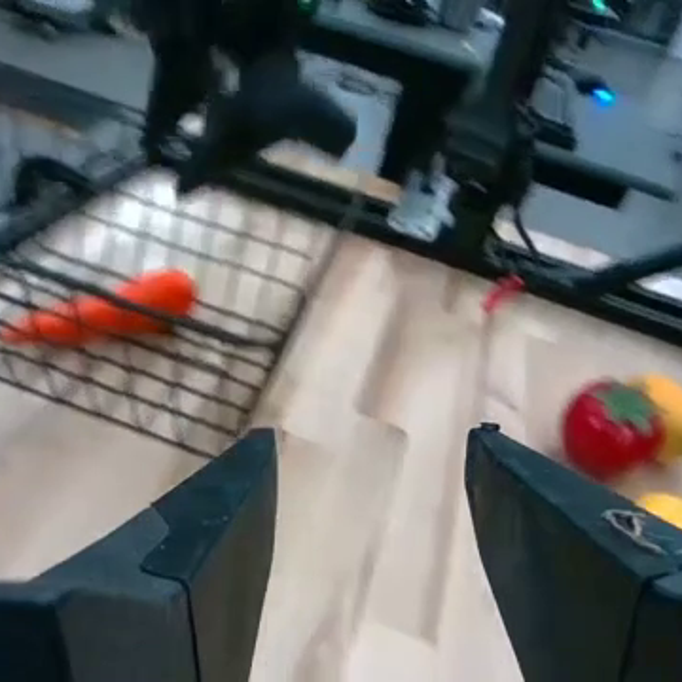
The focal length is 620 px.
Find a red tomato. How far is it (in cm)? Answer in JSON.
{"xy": [612, 432], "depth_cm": 43.1}
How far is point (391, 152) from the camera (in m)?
1.007
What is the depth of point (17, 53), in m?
3.423
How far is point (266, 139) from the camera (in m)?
0.351
